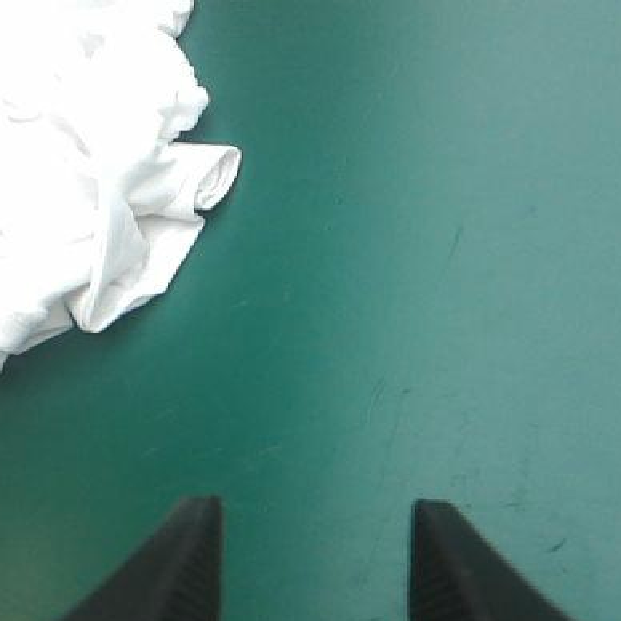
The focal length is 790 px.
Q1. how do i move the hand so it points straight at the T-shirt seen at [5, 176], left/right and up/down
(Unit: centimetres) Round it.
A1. 15cm to the left, then 1cm up

